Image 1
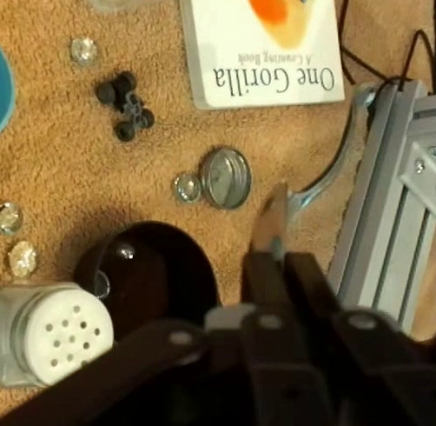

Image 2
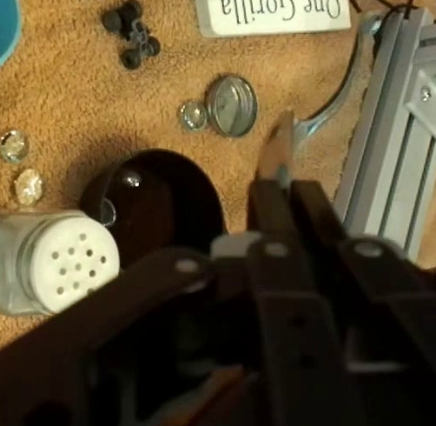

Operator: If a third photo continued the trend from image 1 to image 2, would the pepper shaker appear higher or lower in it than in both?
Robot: higher
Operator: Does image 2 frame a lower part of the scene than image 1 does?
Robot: yes
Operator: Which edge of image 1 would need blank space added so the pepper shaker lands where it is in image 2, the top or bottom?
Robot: bottom
